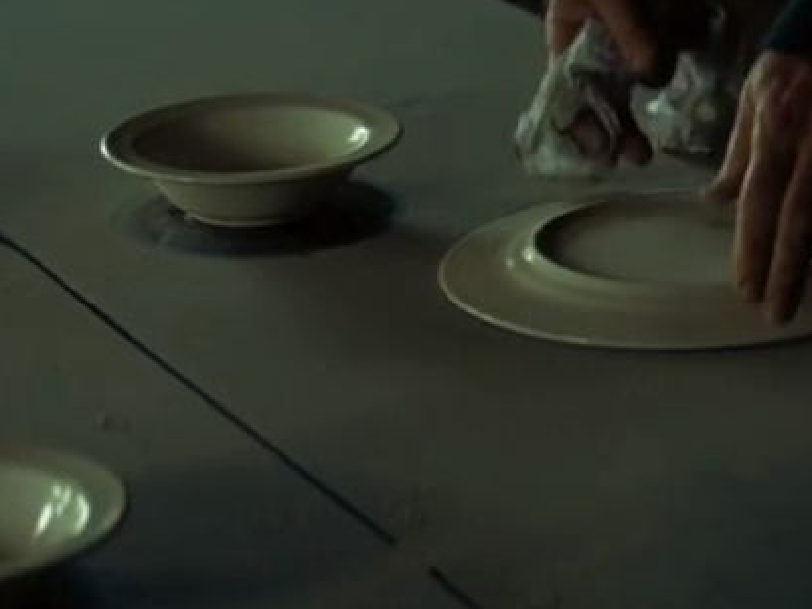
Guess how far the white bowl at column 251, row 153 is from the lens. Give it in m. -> 2.172
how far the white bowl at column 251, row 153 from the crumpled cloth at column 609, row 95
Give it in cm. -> 21.4
